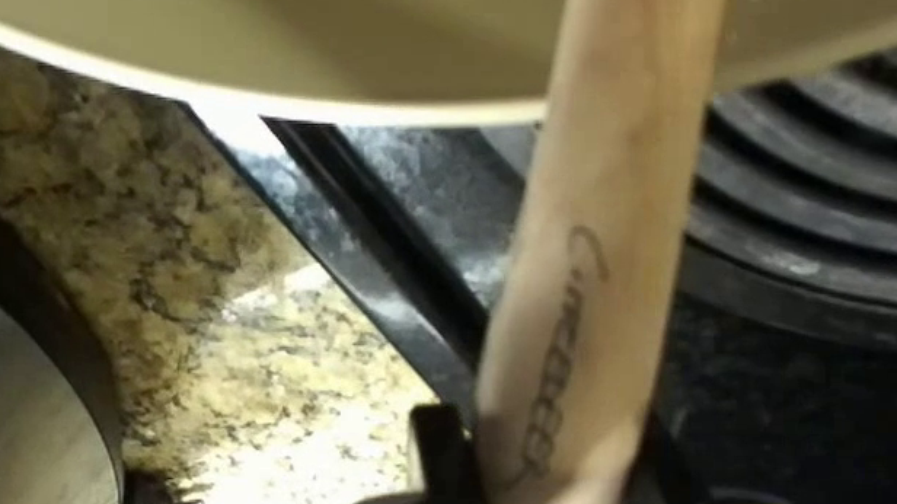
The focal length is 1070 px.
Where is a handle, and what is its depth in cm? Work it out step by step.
Pixel: (583, 310)
Edges: (526, 194), (683, 229)
Size in pixels = sqrt((683 - 526)^2 + (229 - 194)^2) = 161 px
True size: about 1.9 cm
Depth = focal length * true size / size in pixels = 1070 * 1.9 / 161 = 12.6 cm
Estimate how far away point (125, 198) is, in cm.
33.3
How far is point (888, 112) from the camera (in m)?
0.181
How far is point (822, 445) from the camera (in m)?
0.260
